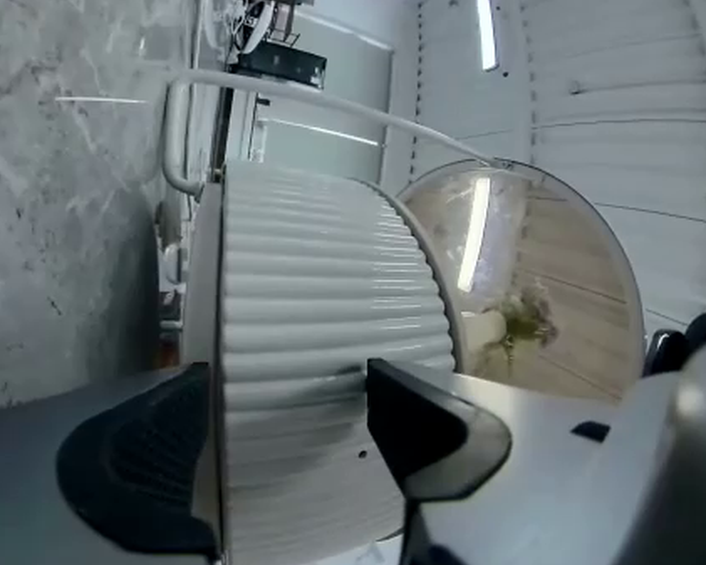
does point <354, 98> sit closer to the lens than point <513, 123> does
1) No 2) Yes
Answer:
1
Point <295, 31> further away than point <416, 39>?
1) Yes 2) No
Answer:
2
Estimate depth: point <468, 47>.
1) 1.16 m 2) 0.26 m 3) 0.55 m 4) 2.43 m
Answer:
4
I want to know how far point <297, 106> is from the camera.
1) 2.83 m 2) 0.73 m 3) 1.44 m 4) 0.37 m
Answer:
1
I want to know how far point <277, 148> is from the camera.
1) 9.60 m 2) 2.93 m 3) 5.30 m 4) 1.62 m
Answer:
2
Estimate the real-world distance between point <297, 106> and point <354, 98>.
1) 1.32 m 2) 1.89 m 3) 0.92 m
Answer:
3
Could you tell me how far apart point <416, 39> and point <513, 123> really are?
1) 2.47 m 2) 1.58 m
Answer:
1
